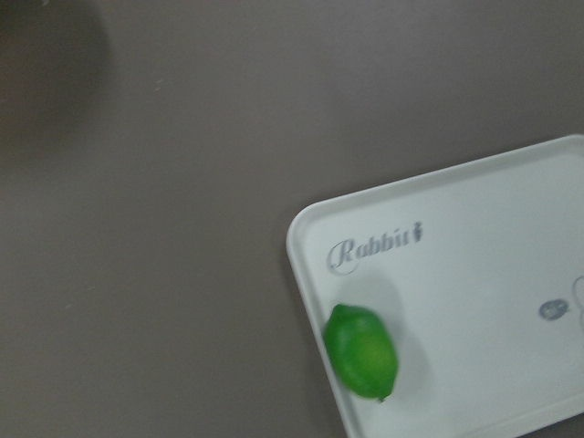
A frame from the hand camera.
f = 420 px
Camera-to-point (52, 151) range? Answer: 34.1 cm.
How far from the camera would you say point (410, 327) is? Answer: 34.4 cm.
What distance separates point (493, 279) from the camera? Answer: 35.8 cm.
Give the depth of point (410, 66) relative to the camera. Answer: 38.6 cm.
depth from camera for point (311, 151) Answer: 36.3 cm.
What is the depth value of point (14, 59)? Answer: 35.1 cm.
